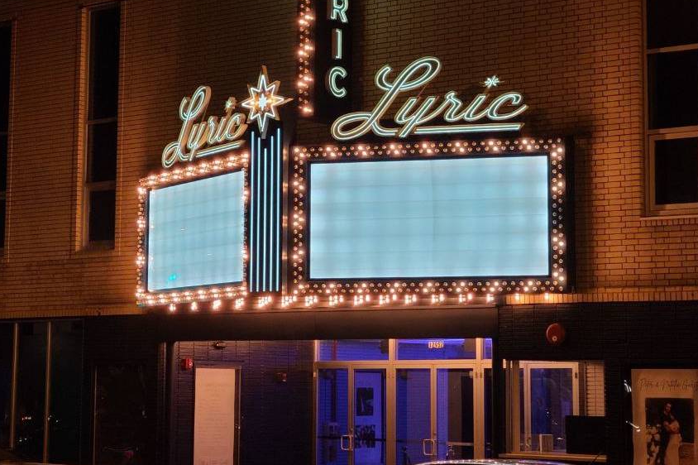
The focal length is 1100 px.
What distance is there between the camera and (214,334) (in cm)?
1741

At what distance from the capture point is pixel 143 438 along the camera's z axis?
1809cm

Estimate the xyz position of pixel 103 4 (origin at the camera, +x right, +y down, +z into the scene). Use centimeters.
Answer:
(-446, -415, 1991)

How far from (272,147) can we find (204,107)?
1900mm

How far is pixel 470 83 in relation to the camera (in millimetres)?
15730

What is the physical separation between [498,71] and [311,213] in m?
3.31

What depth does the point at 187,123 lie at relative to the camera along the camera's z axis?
17360 mm

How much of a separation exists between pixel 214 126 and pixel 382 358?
5260 mm

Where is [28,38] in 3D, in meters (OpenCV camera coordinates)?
(-6.07, -3.67, 20.70)

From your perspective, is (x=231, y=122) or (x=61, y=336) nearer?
(x=231, y=122)

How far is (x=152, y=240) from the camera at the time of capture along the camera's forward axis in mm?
17850

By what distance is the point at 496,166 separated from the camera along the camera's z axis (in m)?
14.6

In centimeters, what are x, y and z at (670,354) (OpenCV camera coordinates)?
(405, 154, 1386)

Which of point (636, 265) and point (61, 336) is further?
point (61, 336)

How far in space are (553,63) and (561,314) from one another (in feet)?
11.4

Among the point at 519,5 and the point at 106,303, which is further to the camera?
the point at 106,303

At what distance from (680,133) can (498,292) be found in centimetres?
316

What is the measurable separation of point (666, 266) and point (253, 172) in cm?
591

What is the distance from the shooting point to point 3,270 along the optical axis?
20.4 m

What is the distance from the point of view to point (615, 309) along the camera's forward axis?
46.8 feet

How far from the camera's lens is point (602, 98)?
14.7 metres
